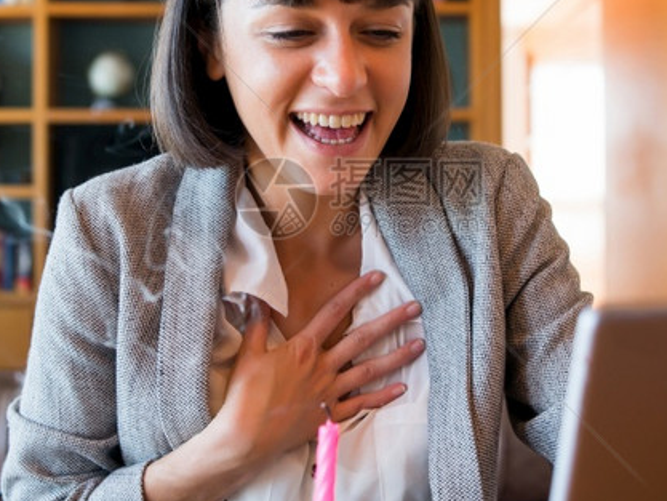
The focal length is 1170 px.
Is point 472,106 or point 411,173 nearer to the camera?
point 411,173

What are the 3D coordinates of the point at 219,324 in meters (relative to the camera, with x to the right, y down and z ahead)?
(-0.09, 0.06, 0.94)

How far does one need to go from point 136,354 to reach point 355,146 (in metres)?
0.23

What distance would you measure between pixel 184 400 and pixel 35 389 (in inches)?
4.6

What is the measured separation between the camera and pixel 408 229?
1.00m

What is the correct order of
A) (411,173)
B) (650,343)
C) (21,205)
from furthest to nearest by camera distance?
(21,205) → (411,173) → (650,343)

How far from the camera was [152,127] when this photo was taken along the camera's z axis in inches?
39.9

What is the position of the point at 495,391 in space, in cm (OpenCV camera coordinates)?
(13, 11, 93)

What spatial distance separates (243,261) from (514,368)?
24 centimetres

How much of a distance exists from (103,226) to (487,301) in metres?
0.31

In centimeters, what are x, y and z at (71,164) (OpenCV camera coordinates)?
(-22, -7, 101)

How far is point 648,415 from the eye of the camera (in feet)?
1.40

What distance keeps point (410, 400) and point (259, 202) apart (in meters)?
0.23

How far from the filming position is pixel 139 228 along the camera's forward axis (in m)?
0.94

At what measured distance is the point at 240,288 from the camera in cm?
95

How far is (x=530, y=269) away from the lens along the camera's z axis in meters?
0.97

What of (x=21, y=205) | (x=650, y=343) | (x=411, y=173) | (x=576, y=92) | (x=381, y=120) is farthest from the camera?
(x=21, y=205)

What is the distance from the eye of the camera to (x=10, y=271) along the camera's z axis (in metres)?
1.53

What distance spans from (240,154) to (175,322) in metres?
0.18

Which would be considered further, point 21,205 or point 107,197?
point 21,205

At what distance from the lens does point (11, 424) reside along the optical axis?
92cm

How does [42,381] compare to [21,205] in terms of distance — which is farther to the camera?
[21,205]

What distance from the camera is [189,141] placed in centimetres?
99
